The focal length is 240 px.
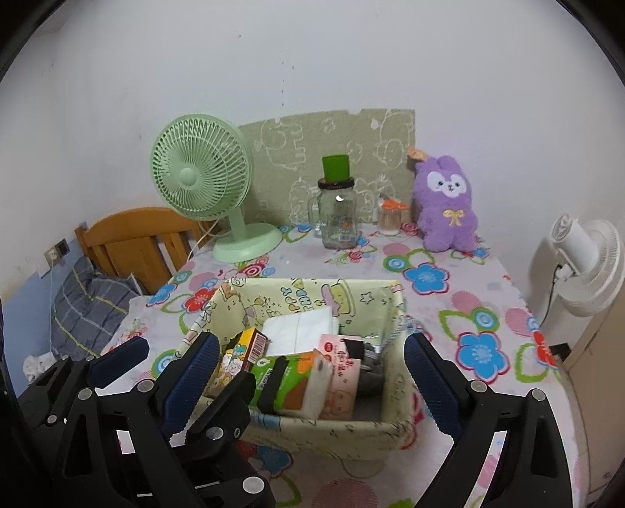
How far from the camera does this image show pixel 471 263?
39.4 centimetres

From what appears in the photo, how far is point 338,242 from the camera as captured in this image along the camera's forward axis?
48.5cm

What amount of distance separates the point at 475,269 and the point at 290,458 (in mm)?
419

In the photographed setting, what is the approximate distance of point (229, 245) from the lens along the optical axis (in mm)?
540

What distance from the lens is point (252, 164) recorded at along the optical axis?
40.8 cm

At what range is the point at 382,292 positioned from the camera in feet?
0.775

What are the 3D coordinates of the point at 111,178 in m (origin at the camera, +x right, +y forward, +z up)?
(-0.766, 0.656, 0.306)

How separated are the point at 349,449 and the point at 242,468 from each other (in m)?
0.116

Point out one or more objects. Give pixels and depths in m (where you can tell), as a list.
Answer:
- purple plush rabbit (449, 203): 0.418 m
- green cap (336, 168): 0.428 m
- yellow cartoon box (246, 349): 0.203 m
- white fan (585, 258)
- white tissue pack (299, 327): 0.236 m
- pink pack (345, 372): 0.186 m

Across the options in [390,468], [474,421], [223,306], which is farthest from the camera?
[223,306]

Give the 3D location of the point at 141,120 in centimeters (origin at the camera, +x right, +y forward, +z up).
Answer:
(-53.9, 53.8, 43.4)

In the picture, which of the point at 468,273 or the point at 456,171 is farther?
the point at 456,171

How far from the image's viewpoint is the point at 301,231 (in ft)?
1.957

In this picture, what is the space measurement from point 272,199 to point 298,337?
0.467 m

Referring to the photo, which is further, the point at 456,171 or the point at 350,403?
the point at 456,171

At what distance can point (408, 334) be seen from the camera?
0.172 metres

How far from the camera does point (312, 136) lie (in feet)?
1.716

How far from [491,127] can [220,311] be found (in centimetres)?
67.1
